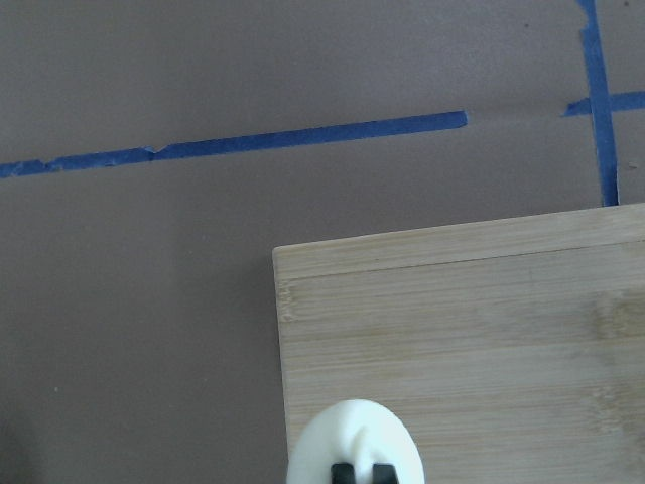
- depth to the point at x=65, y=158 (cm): 31.4
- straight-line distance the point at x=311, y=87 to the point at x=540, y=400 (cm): 22.0
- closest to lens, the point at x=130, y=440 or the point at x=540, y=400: point at x=540, y=400
